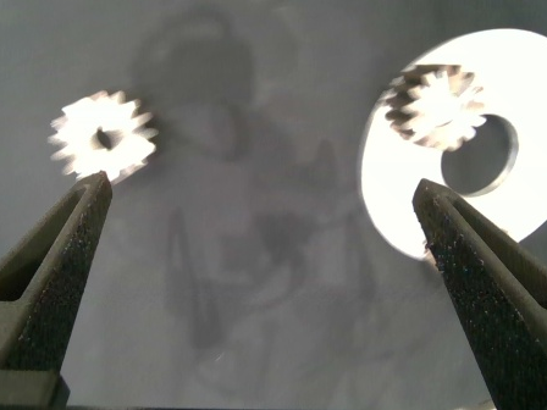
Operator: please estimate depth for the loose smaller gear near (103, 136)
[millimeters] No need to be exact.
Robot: 189 mm
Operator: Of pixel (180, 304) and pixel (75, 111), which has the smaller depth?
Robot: Pixel (75, 111)
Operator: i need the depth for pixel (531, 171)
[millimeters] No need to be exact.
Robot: 263 mm
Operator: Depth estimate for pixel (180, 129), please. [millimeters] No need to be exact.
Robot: 215 mm
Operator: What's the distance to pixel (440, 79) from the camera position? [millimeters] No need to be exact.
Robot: 199 mm
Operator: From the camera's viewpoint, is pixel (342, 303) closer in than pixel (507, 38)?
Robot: No
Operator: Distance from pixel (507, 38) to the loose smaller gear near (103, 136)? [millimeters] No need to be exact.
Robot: 222 mm
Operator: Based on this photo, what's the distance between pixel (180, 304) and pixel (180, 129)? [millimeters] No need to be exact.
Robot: 112 mm
